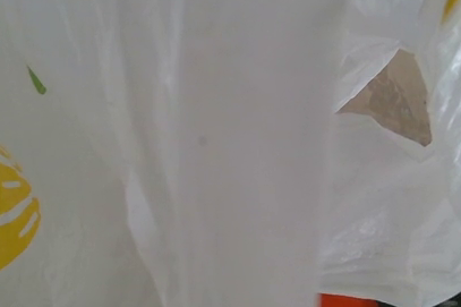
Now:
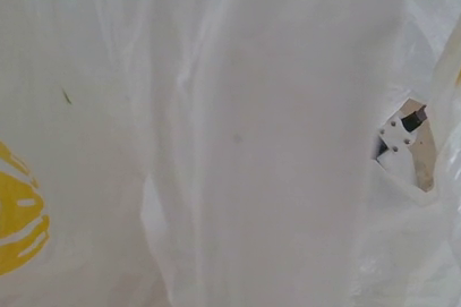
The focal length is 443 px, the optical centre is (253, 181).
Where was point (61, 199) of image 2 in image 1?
[39, 178]
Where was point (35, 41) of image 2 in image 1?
out of view
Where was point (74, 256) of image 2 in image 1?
[56, 236]
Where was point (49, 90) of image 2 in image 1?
[17, 63]
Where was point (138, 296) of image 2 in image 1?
[128, 273]
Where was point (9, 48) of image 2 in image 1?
out of view
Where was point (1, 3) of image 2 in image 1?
out of view
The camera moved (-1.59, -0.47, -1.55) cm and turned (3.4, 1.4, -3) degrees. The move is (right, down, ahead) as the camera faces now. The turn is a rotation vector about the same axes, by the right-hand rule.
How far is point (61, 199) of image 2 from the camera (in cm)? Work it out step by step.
Match in image 1: (39, 178)
Lens distortion: small
Corrected for the turn = (39, 178) rotated by (-3.4, -1.4, 3) degrees = (25, 193)
Parallax in x = 25 - 61 = -36 px
Pixels from centre = 25 - 253 = -228 px
Depth = (focal length * move right - pixels from centre * move ahead) / parallax = (443 * (-1.59) - (-228) * (-1.55)) / (-36) = (-704.37 - 353.4) / (-36) = -1057.77 / (-36) = 29.4 cm
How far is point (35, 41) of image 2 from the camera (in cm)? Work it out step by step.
Match in image 1: out of view, so can't triangulate
Estimated depth ≈ 28.6 cm
